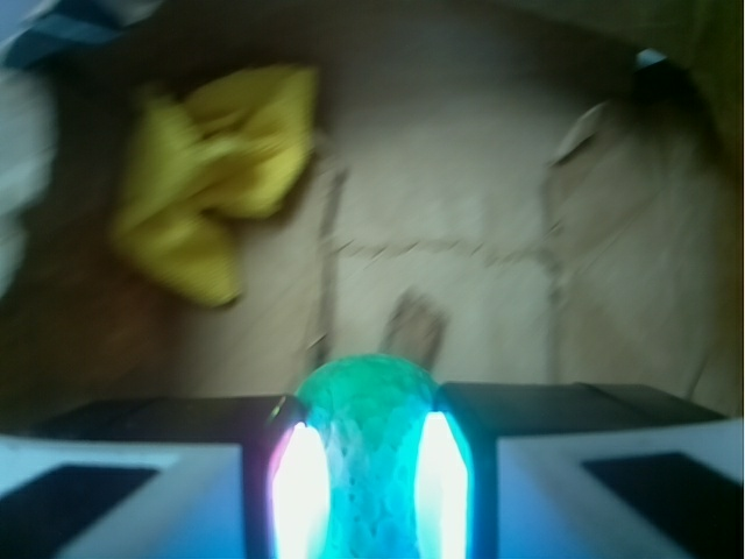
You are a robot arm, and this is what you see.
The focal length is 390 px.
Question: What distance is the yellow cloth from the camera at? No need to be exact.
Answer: 14 centimetres.

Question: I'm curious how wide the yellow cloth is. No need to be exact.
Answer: 6 centimetres.

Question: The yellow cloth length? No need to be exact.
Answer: 10 centimetres.

